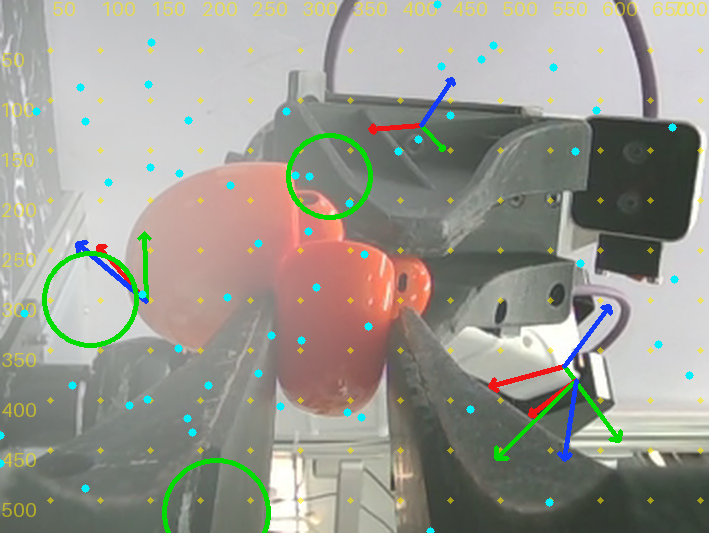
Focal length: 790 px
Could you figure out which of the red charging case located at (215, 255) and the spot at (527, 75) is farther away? the spot at (527, 75)
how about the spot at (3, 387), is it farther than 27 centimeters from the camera yes
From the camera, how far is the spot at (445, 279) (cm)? 21.2 centimeters
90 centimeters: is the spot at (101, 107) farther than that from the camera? no
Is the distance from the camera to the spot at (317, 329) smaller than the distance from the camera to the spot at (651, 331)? yes
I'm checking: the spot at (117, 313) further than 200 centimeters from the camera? no
